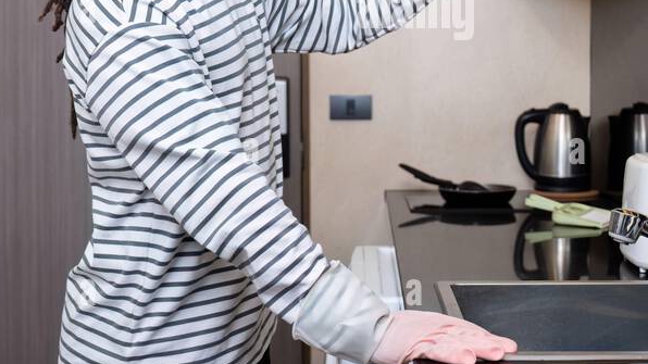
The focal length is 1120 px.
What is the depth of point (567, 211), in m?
2.461
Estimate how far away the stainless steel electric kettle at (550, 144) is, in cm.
281.6
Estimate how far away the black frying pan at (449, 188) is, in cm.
269.9
